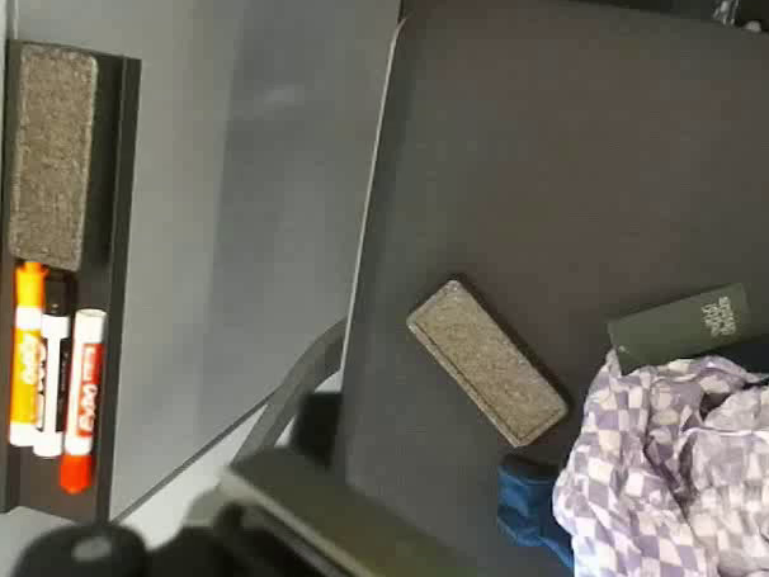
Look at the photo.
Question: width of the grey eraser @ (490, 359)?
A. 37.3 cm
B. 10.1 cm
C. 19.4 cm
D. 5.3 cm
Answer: D

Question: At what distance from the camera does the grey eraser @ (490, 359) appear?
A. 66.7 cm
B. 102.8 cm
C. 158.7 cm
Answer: A

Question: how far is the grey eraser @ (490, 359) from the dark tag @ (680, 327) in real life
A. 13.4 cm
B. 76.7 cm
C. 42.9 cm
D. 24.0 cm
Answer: A

